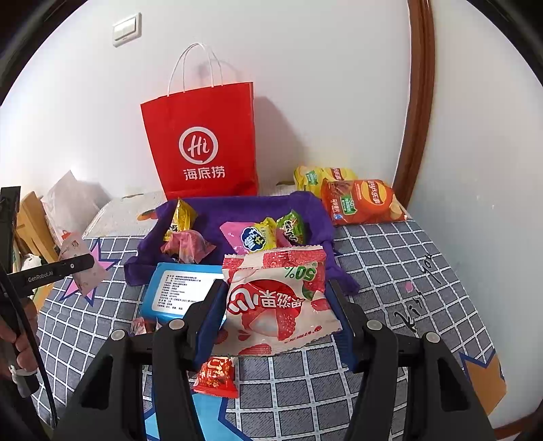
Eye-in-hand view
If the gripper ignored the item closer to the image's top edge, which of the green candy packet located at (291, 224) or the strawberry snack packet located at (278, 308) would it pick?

The strawberry snack packet.

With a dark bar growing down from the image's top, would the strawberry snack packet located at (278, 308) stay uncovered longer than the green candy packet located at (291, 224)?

Yes.

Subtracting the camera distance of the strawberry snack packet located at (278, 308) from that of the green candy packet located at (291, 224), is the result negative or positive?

Positive.

